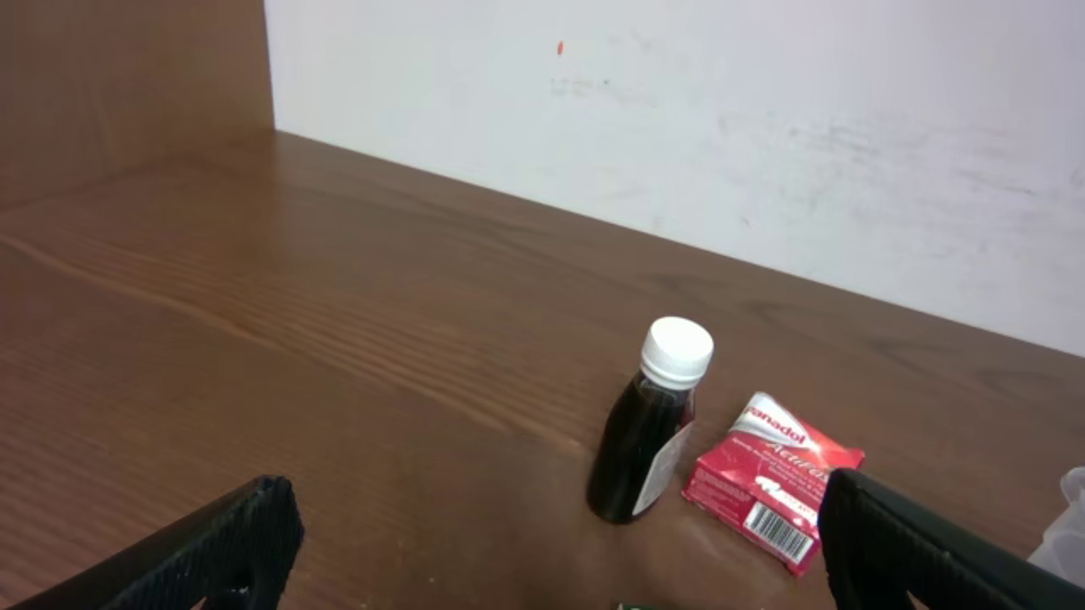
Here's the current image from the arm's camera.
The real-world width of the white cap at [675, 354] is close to 2.8 cm.
